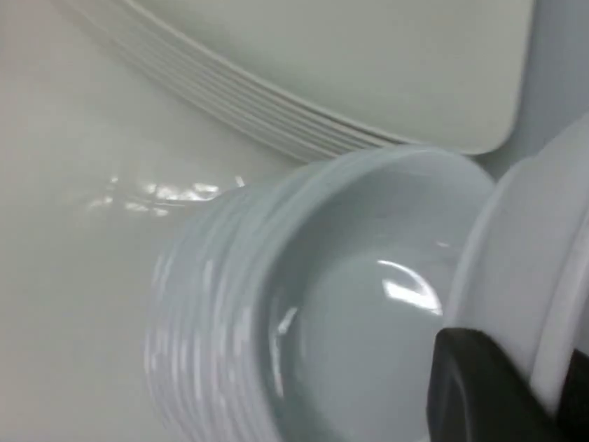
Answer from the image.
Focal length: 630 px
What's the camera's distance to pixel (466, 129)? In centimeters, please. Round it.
30 centimeters

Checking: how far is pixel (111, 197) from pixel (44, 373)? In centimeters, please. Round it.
9 centimeters

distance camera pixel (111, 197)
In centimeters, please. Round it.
32 centimeters

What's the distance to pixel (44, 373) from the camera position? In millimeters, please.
292 millimeters

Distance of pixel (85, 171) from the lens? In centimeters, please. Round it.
31 centimeters

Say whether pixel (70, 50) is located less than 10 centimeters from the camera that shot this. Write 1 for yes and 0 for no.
0

